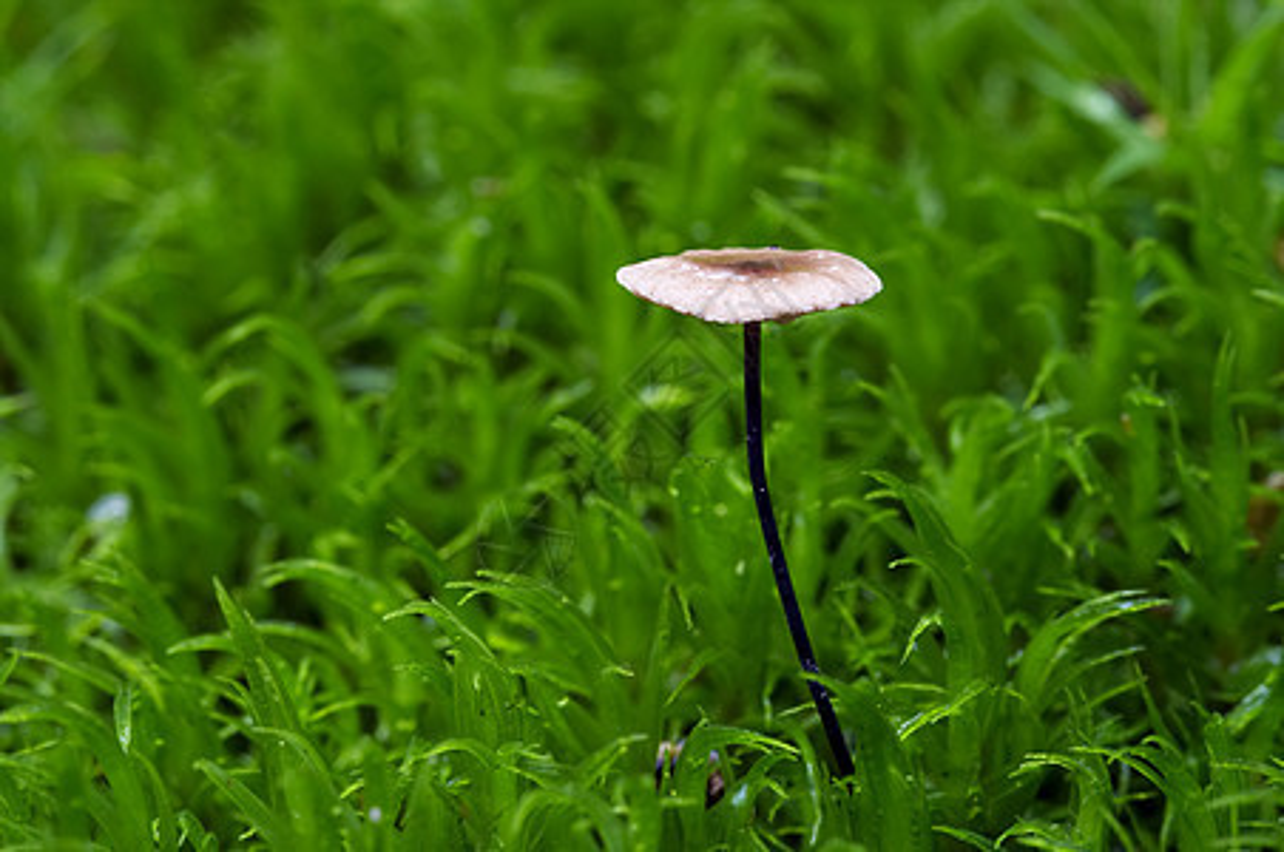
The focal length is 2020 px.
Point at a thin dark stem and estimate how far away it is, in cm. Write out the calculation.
Pixel: (779, 552)
Opposite edges: (745, 325), (842, 773)
Apparent span = sqrt((842 - 745)**2 + (773 - 325)**2) = 458 px
Real span ~ 3.5 cm
Distance from the camera = focal length * real span / apparent span = 2020 * 3.5 / 458 = 15.4 cm
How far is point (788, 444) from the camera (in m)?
0.188
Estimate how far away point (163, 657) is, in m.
0.179
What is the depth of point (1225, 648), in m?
0.179
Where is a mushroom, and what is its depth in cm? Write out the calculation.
Pixel: (754, 305)
Opposite edges: (737, 248), (845, 776)
Apparent span = sqrt((845 - 737)**2 + (776 - 248)**2) = 539 px
Real span ~ 3.8 cm
Distance from the camera = focal length * real span / apparent span = 2020 * 3.8 / 539 = 14.2 cm
